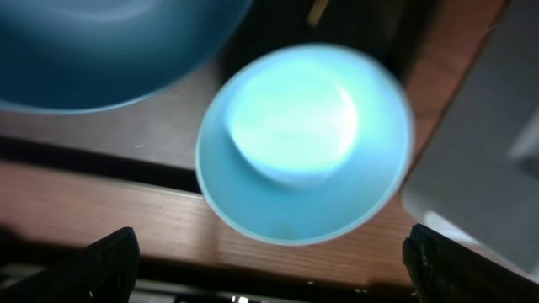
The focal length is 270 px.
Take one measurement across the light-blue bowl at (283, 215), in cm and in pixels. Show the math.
Real span ≈ 12.4 cm
Opposite edges: (197, 145), (413, 145)
Span in pixels = 413 - 197 = 216 px
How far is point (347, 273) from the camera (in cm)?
25.0
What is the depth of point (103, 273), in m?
0.08
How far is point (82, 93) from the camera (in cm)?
13.1
